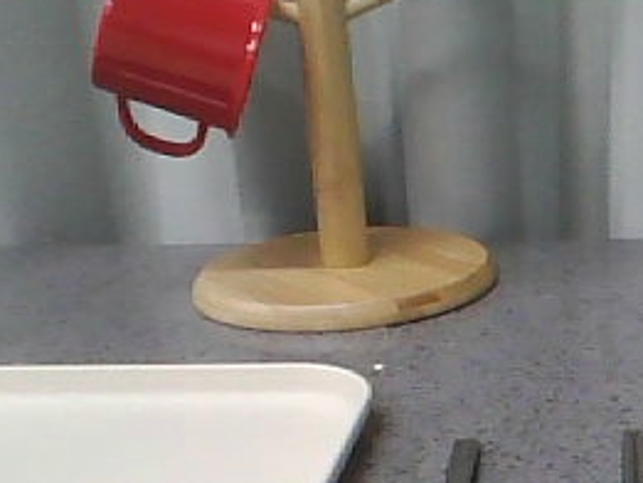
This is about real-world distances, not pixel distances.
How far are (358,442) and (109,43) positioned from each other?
0.220 m

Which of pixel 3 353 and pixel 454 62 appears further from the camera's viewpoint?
pixel 454 62

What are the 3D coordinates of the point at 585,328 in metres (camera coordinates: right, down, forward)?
(0.115, 0.038, 0.520)

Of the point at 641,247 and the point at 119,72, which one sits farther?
the point at 641,247

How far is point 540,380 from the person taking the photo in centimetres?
46.9

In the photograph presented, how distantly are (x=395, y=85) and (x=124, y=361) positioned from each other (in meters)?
0.230

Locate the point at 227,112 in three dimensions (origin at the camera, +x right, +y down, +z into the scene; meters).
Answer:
(-0.040, -0.057, 0.554)

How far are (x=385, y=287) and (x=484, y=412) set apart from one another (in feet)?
0.426

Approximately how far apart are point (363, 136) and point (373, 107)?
0.057 feet

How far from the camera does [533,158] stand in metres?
0.673

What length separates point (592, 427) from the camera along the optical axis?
16.55 inches

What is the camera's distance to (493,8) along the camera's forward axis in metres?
0.648

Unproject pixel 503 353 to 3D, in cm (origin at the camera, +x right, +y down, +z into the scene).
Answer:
(7.6, 4.7, 50.3)

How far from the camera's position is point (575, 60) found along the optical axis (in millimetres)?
649

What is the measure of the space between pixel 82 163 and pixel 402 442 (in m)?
0.377

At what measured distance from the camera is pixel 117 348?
55.1 cm

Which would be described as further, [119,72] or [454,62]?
[454,62]

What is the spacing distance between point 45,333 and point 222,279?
0.085 m

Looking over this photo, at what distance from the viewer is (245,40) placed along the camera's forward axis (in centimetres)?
54.4

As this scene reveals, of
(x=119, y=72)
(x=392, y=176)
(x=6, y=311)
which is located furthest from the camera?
(x=392, y=176)

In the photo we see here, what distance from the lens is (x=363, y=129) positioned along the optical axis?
0.683m

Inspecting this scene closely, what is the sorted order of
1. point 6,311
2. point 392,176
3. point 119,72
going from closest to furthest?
point 119,72
point 6,311
point 392,176

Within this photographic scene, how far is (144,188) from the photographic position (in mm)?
729
